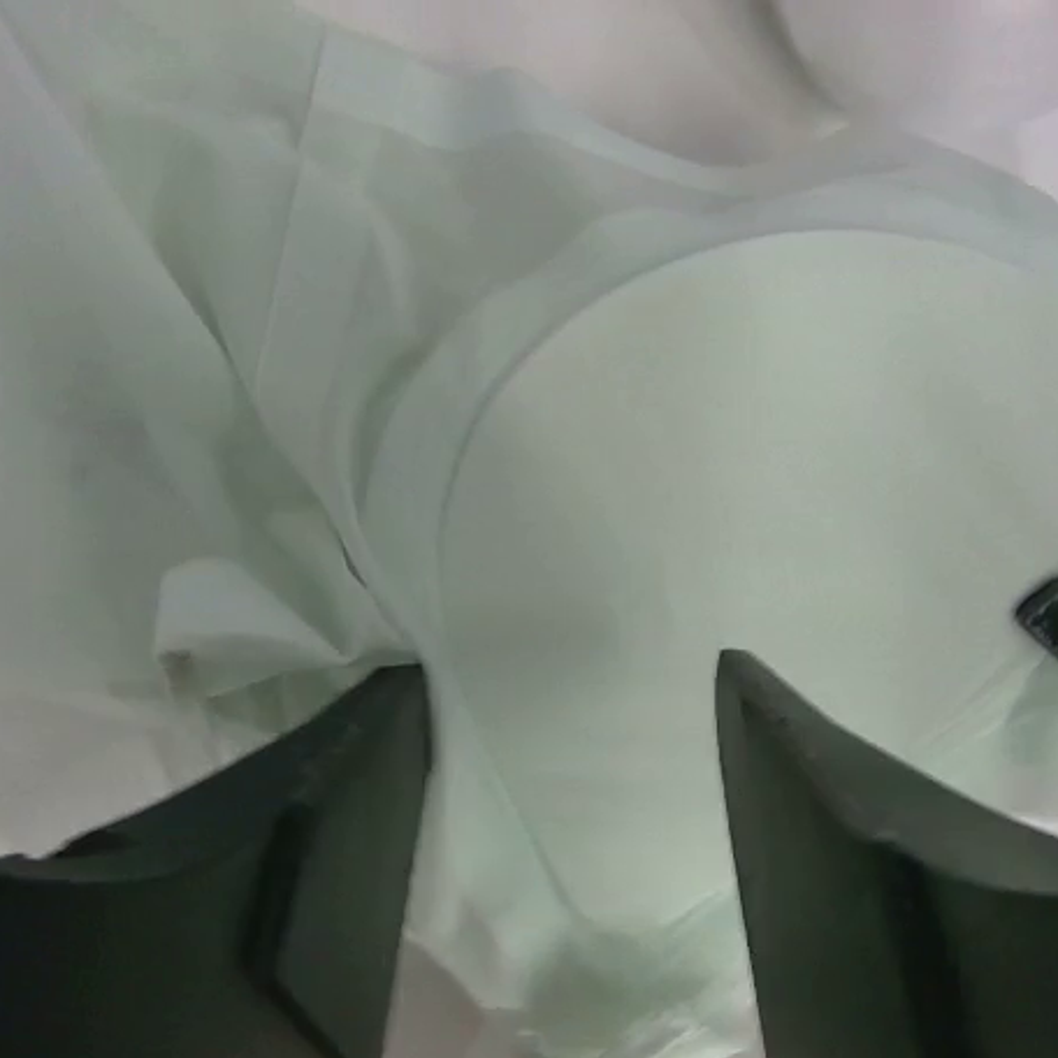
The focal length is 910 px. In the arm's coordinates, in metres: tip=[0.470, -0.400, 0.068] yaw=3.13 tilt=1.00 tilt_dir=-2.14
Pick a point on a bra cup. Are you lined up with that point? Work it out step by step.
Bra cup: at (785, 534)
Where the gripper would land if lowered straight down: (569, 674)
Offset right in the image ≈ 0.033 m
Offset up in the image ≈ 0.022 m
Image right, in the arm's axes = (cos(yaw), sin(yaw)) = (cos(3.13), sin(3.13)) = (-1.000, 0.012)
Image up, in the arm's axes = (-sin(yaw), cos(yaw)) = (-0.012, -1.000)
Move = offset right × image right + offset up × image up = 0.033 × (-1.000, 0.012) + 0.022 × (-0.012, -1.000) = (-0.033, -0.022) m
New position = tip + move = (0.470, -0.400) + (-0.033, -0.022) = (0.437, -0.422) m
Distance to move = √((-0.033)² + (-0.022)²) = 0.040 m
Lined up (within 0.02 m)? 0.040 ≥ 0.02, so no
